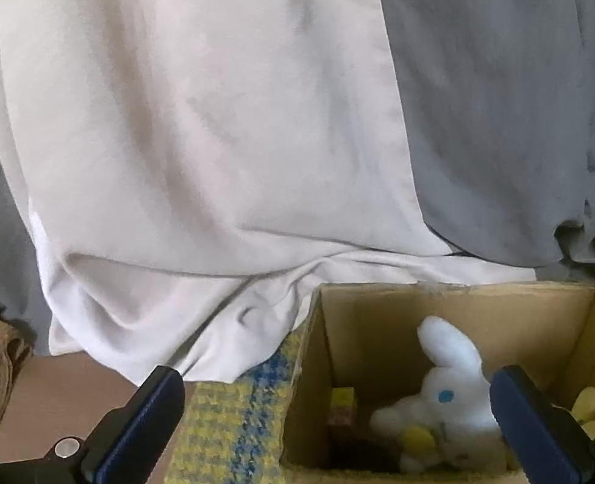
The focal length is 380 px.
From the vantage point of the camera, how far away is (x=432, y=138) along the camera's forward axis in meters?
0.357

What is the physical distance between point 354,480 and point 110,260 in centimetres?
28.6

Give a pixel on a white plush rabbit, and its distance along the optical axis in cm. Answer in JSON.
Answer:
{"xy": [448, 385], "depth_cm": 23.2}

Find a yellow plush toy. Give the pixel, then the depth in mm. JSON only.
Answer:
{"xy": [594, 411], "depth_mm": 191}

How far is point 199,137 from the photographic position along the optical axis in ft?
1.096

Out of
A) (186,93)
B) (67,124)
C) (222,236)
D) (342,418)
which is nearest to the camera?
(67,124)

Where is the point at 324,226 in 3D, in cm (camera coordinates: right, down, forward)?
(2.7, -1.5, 37.9)

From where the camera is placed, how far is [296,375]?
0.667 feet

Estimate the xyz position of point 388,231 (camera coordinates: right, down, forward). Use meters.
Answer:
(0.098, -0.012, 0.396)

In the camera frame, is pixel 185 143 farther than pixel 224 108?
Yes

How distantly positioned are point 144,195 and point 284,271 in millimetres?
200

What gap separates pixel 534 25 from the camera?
0.716 ft

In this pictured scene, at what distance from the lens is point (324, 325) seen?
0.288 metres

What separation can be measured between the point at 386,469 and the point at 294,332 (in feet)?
0.696

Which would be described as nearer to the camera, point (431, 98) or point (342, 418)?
point (342, 418)

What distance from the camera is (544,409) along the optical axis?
0.072 m

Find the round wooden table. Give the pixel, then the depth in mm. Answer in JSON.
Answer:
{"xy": [55, 397], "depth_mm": 398}

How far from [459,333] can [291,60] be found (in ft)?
0.784

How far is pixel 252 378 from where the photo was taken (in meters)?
0.394

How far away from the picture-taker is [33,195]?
0.260 meters
